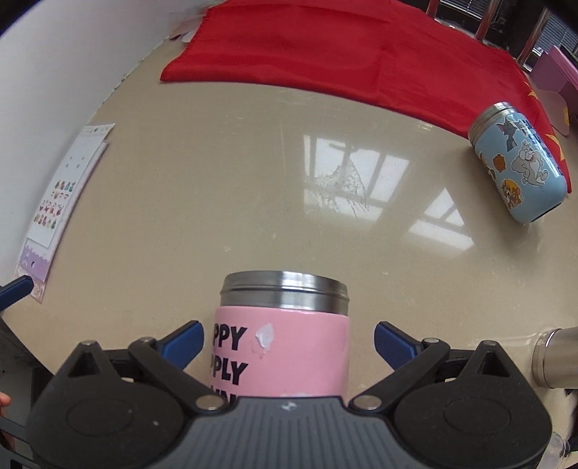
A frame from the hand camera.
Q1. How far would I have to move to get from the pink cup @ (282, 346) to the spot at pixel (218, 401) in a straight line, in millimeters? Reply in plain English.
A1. The distance of the pink cup @ (282, 346) from the spot at pixel (218, 401) is about 45 mm.

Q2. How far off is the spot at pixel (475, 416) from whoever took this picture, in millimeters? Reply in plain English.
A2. The estimated depth of the spot at pixel (475, 416) from the camera is 43 mm.

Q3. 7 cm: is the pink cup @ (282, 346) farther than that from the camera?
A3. yep

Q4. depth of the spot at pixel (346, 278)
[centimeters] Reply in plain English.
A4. Relative to the camera, the spot at pixel (346, 278) sits at a depth of 21 cm.

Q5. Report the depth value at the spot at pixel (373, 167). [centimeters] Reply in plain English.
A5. The spot at pixel (373, 167) is at a depth of 24 cm.

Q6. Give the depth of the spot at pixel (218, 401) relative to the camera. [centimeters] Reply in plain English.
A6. The spot at pixel (218, 401) has a depth from the camera of 6 cm.

